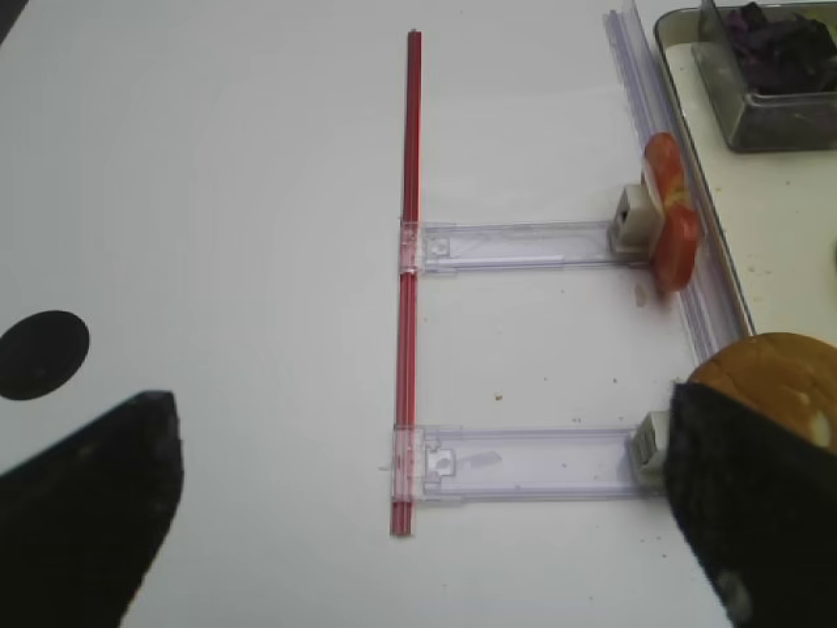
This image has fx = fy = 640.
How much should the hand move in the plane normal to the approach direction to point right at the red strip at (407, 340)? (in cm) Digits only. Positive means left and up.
0.6, -9.8
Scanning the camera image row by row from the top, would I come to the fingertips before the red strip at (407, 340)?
no
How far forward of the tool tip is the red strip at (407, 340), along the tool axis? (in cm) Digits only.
23.5
